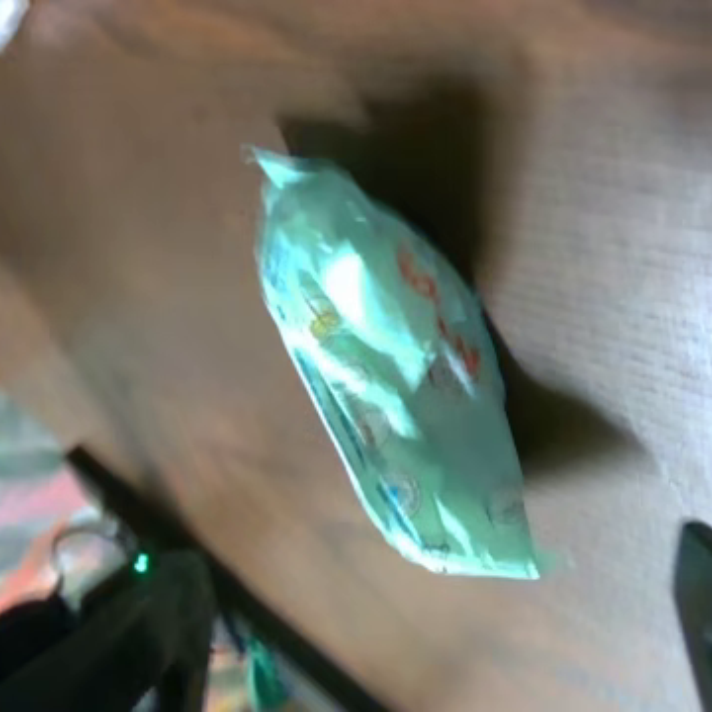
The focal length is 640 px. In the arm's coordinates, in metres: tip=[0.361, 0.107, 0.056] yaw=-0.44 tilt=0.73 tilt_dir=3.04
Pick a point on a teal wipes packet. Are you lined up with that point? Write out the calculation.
Teal wipes packet: at (374, 307)
Spot straight below the gripper: (632, 367)
Offset right in the picture ≈ -0.041 m
Offset up in the picture ≈ 0.015 m
Picture right, in the arm's axes = (cos(yaw), sin(yaw)) = (cos(-0.44), sin(-0.44)) = (0.905, -0.426)
Picture up, in the arm's axes = (-sin(yaw), cos(yaw)) = (0.426, 0.905)
Move = offset right * picture right + offset up * picture up = -0.041 * (0.905, -0.426) + 0.015 * (0.426, 0.905) = (-0.031, 0.031) m
Goal = tip + move = (0.361, 0.107) + (-0.031, 0.031) = (0.330, 0.138) m
Distance to move = sqrt((-0.031)^2 + 0.031^2) = 0.044 m
Lined up (within 0.02 m)? 0.044 >= 0.02, so no
